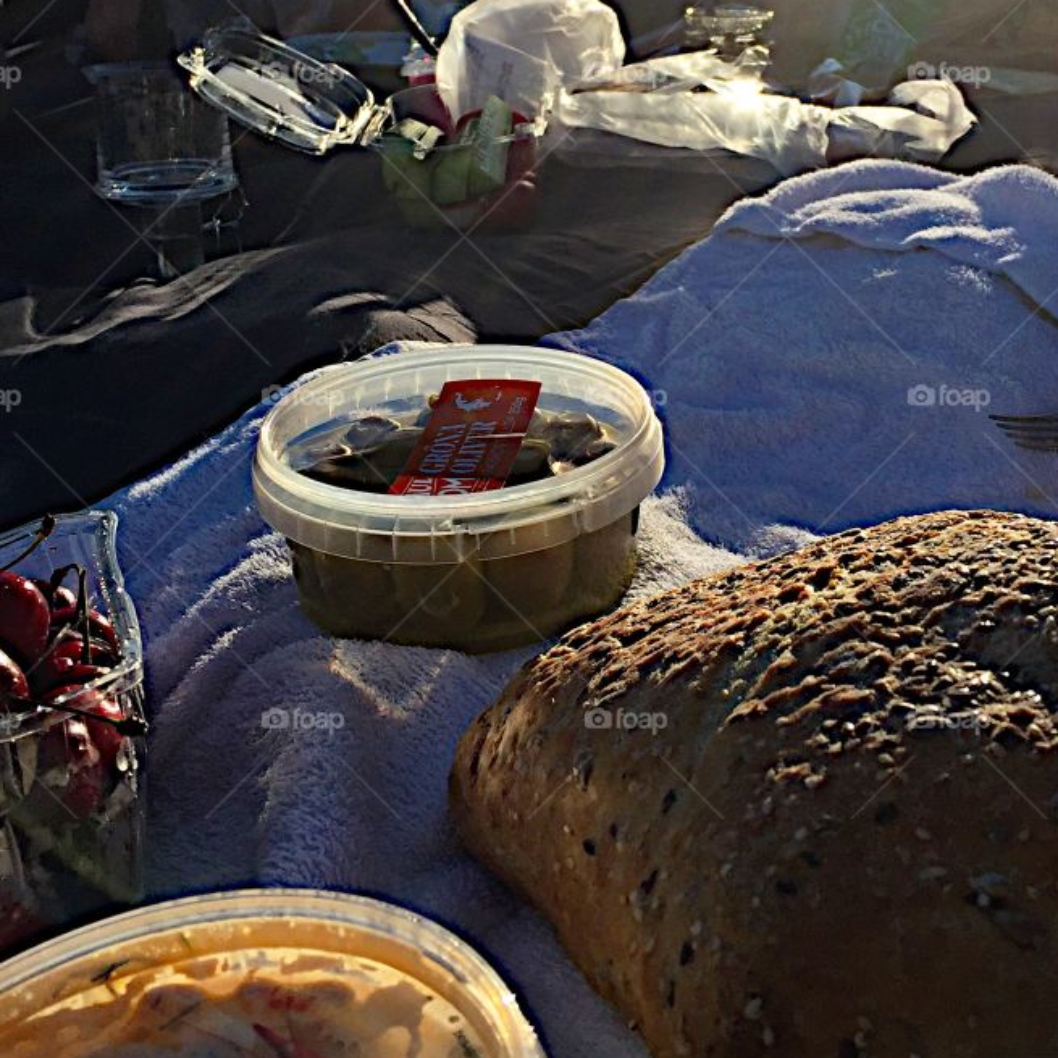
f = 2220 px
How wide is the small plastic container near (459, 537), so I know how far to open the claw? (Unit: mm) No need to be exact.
115 millimeters.

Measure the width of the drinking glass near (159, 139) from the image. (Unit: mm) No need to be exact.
70 millimeters.

